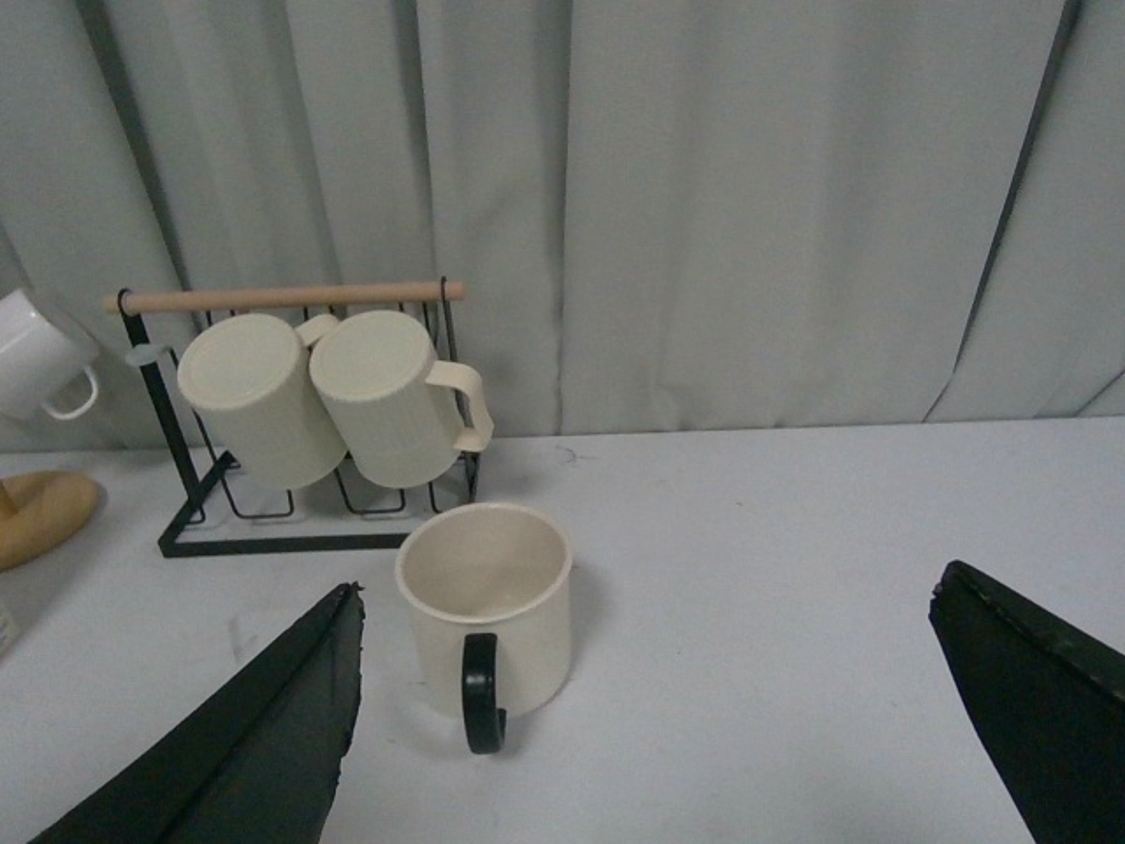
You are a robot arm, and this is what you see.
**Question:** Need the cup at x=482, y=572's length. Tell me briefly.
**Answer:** around 120 mm

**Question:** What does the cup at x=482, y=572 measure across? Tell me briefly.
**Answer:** 80 mm wide.

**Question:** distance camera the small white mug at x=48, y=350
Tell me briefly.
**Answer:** Looks like 474 mm.

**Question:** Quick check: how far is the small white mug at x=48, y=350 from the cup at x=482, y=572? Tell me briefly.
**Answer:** Close to 336 mm.

